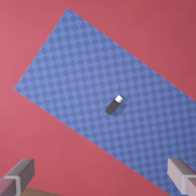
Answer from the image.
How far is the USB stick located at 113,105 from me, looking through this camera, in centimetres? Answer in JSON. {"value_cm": 35.6}
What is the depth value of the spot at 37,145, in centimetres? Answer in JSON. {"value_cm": 37.5}
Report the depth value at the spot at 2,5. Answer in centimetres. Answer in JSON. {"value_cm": 34.8}
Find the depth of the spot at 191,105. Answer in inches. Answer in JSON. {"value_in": 14.3}
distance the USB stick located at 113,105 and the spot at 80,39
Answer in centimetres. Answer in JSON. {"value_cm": 15.9}
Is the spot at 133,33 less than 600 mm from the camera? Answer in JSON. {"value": true}
